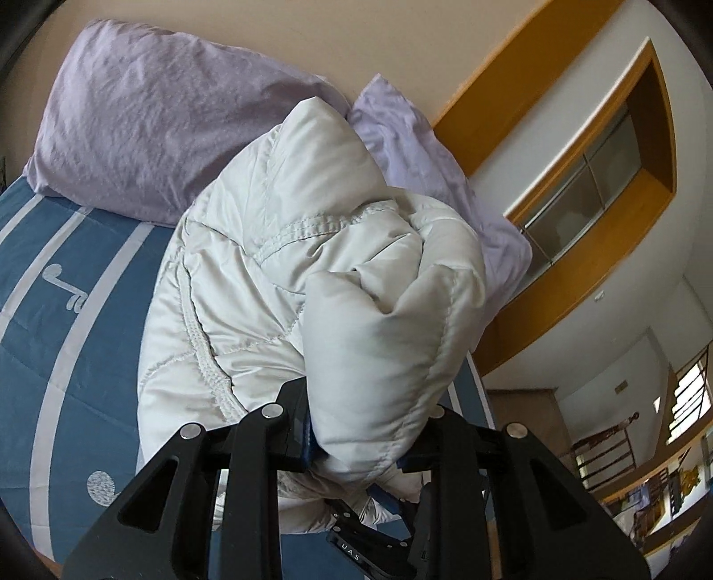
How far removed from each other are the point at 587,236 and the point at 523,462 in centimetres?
172.0

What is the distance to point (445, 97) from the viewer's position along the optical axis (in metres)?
0.442

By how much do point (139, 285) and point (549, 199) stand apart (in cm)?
148.6

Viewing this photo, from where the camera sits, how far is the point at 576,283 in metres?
1.183

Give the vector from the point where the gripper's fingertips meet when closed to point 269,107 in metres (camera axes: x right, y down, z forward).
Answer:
(-0.133, -0.314, 0.206)

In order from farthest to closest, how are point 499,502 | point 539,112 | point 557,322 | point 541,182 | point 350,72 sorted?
point 557,322, point 541,182, point 539,112, point 350,72, point 499,502

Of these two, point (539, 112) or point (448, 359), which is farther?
point (539, 112)

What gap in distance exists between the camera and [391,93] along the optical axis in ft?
1.308

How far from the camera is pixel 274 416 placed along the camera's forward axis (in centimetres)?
7.2

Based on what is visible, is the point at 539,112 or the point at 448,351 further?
the point at 539,112

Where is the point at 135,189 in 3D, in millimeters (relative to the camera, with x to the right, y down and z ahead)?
(-360, -165, 316)

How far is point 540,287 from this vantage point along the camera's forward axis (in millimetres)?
1384

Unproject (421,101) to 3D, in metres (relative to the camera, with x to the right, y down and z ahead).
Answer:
(0.128, -0.378, 0.444)

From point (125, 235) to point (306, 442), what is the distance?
1.467 feet

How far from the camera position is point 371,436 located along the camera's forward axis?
0.065m

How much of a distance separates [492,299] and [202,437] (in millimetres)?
776

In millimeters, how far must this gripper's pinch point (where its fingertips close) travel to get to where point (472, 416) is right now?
527

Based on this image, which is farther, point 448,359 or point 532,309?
point 532,309

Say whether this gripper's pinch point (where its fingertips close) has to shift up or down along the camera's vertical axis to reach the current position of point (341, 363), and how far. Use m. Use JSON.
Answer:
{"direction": "up", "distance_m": 0.018}

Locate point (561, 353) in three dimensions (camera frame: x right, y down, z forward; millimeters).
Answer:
(1648, 493, 1751)

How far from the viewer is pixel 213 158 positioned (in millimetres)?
337

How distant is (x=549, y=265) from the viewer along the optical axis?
137.4 cm

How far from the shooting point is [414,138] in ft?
1.396

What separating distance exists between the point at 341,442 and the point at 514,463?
0.153 feet

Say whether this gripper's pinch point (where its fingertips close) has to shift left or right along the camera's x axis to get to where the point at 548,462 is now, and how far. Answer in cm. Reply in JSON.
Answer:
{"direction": "right", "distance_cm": 5.0}

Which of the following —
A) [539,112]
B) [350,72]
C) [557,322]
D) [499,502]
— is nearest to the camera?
[499,502]

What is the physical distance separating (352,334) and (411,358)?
0.050 feet
